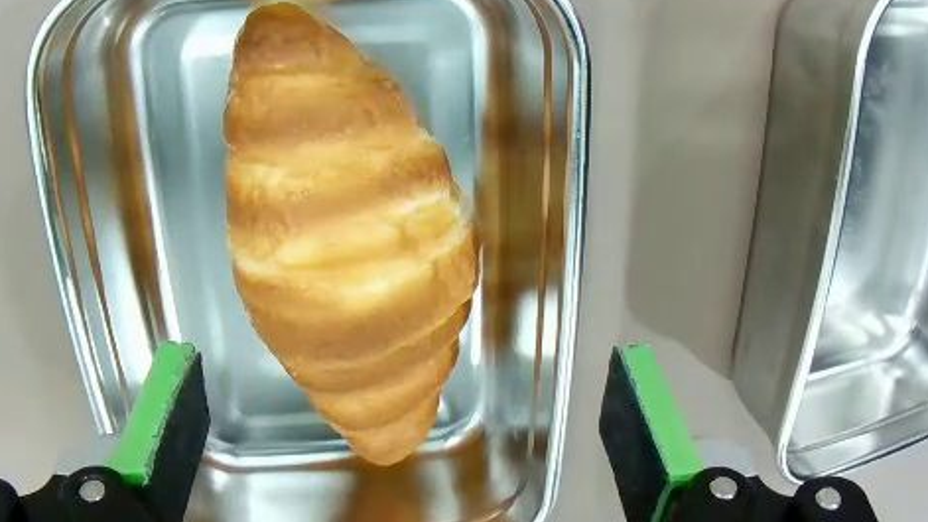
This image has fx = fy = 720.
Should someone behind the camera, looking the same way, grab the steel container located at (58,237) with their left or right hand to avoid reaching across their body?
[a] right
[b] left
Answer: b
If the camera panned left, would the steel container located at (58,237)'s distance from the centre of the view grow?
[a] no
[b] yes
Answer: a
